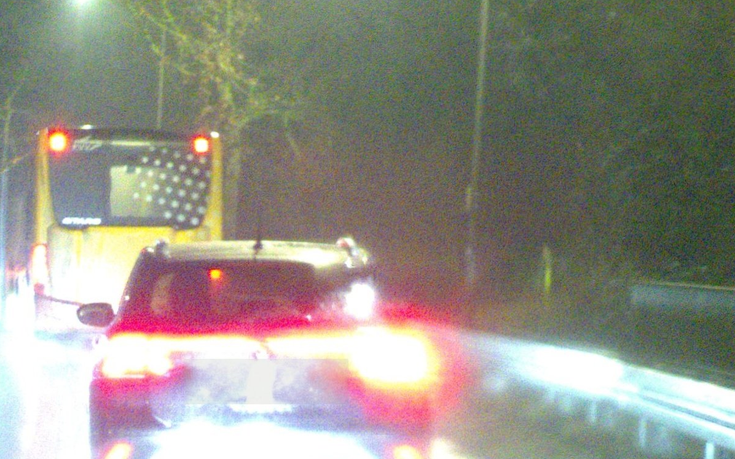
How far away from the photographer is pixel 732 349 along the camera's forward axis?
70.8 feet

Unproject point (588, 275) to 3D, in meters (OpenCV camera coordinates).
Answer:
(3.28, 0.68, 31.27)

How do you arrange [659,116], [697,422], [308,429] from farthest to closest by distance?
1. [659,116]
2. [697,422]
3. [308,429]

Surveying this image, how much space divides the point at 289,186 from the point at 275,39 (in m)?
32.0

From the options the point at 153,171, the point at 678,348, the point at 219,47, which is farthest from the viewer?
the point at 219,47

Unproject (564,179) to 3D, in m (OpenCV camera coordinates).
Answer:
(2.95, -0.75, 31.52)

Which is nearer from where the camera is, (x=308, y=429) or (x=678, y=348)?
(x=308, y=429)

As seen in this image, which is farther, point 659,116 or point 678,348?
point 659,116

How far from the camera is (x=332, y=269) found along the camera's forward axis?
32.0 feet

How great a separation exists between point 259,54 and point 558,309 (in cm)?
932

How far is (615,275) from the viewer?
103ft

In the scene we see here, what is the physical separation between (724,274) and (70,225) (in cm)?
831

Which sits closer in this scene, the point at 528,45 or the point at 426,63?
the point at 528,45

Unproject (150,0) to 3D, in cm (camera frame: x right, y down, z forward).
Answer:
(-408, -430, 3979)

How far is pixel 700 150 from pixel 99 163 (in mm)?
8185

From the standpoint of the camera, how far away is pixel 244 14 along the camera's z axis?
128 ft

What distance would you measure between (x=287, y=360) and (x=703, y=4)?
58.2ft

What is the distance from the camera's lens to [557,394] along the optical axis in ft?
57.6

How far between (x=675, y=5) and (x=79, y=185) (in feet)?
25.9

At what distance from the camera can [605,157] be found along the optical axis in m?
27.4

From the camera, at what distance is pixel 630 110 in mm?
30100

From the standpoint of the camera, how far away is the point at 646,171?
2749 centimetres

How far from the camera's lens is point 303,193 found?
9635mm
